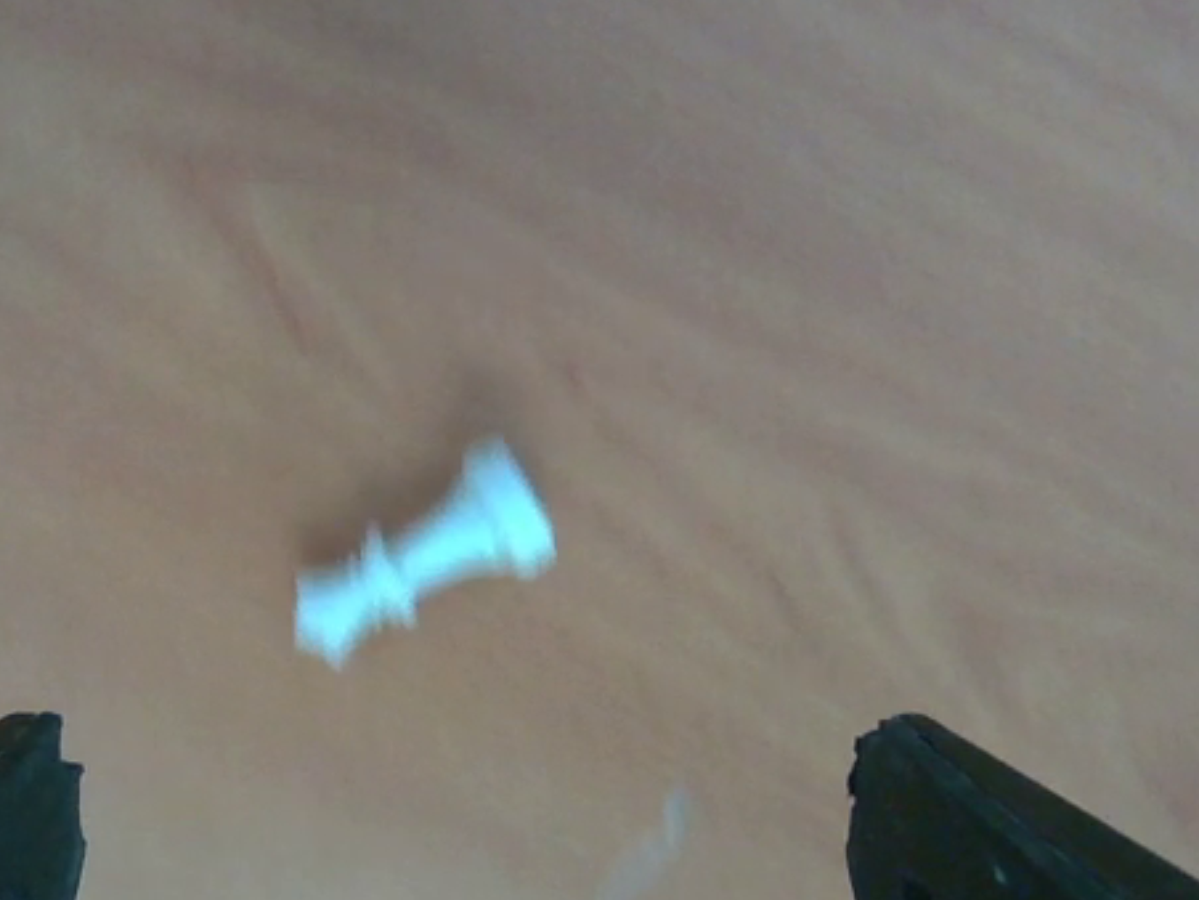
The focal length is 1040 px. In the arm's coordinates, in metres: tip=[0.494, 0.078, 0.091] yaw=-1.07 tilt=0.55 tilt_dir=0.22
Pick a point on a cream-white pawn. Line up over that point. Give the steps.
Cream-white pawn: pixel (489, 532)
Where the gripper would land: (393, 663)
Gap right in the picture ≈ 0.016 m
Gap up in the picture ≈ 0.020 m
Picture right, in the arm's axes = (cos(yaw), sin(yaw)) = (cos(-1.07), sin(-1.07)) = (0.480, -0.877)
Picture up, in the arm's axes = (-sin(yaw), cos(yaw)) = (0.877, 0.480)
Move = gap right * picture right + gap up * picture up = 0.016 * (0.480, -0.877) + 0.020 * (0.877, 0.480) = (0.025, -0.004) m
New position = tip + move = (0.494, 0.078) + (0.025, -0.004) = (0.519, 0.074) m
Length of the move = sqrt(0.025^2 + (-0.004)^2) = 0.025 m
Already lined up (within 0.02 m)? 0.025 >= 0.02, so no
